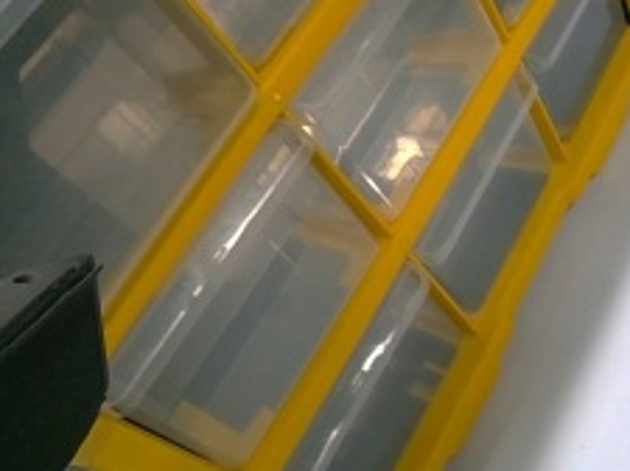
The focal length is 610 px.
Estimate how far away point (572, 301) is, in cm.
33.6
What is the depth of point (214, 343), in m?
0.22
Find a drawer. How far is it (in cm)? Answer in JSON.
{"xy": [217, 349], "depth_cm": 21.9}
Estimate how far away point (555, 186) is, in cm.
35.6
